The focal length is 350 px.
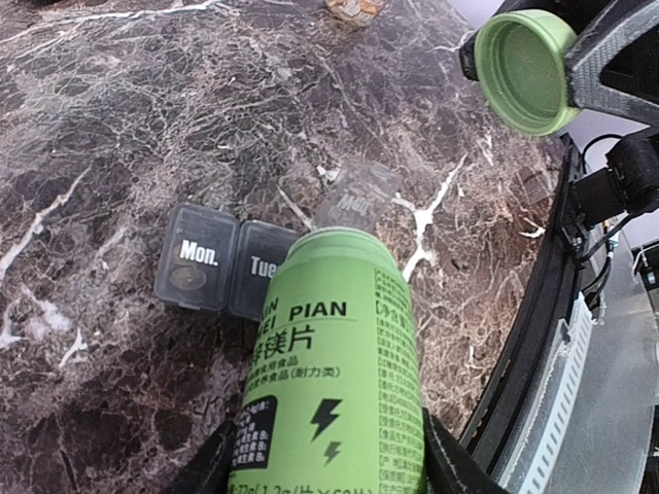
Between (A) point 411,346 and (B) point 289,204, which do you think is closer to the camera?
(A) point 411,346

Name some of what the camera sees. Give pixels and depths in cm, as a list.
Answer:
- pill bottle (335, 340): 8.1 cm
- cap (525, 70): 11.9 cm

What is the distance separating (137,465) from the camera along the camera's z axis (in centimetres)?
10.8

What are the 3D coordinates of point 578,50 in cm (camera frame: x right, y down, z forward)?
(8.4, -6.5, 8.1)

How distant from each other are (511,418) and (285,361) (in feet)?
0.713

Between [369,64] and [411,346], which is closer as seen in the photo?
[411,346]

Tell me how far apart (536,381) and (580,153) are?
480mm

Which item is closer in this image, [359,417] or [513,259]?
[359,417]

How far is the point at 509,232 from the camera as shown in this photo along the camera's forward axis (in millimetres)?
276

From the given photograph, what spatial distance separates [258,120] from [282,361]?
15.1 centimetres

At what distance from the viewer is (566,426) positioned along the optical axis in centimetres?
23.7

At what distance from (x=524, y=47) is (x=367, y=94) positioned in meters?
0.146

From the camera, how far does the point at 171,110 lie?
0.166 meters

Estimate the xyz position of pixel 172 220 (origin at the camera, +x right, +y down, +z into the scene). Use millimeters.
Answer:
(-57, -11, 126)

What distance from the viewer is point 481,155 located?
0.968 feet

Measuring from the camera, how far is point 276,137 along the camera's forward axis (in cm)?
19.2

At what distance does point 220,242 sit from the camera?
5.24 inches

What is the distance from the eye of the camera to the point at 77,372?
0.361ft
